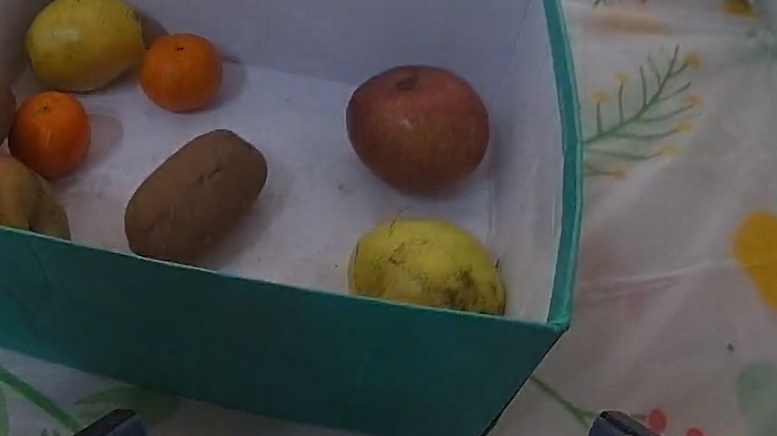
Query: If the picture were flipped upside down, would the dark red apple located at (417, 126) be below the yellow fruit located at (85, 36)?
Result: no
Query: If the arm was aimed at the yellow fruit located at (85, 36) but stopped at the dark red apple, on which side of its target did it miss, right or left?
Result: right
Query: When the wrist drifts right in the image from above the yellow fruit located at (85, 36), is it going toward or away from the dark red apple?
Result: toward
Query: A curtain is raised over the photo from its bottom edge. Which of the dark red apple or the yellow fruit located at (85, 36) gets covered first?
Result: the dark red apple
